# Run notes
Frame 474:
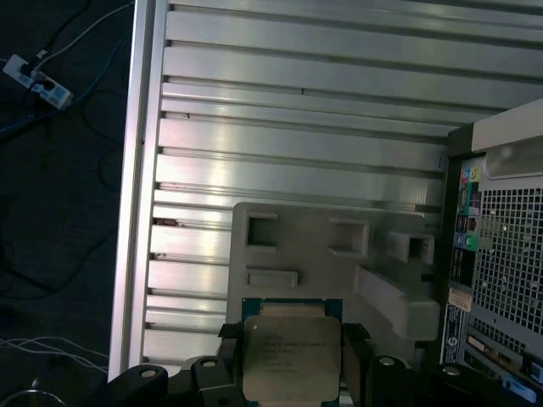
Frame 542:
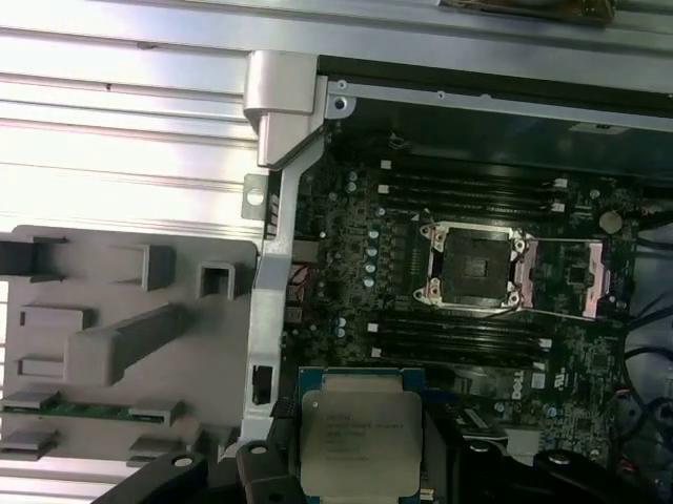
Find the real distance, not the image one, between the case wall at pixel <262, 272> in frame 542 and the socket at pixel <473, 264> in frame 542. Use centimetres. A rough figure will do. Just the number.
21
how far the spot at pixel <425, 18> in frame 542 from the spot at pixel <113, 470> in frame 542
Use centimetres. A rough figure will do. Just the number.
51
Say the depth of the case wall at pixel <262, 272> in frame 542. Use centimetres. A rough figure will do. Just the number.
22
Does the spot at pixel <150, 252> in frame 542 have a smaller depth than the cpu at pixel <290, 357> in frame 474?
nope
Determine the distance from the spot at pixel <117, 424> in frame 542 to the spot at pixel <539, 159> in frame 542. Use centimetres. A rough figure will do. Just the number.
43
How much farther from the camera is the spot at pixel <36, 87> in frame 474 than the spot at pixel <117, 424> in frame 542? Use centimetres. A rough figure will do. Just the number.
74
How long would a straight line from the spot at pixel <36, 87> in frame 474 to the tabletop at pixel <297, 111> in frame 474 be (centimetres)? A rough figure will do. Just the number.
114
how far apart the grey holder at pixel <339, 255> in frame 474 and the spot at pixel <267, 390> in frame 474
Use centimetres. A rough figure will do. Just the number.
21
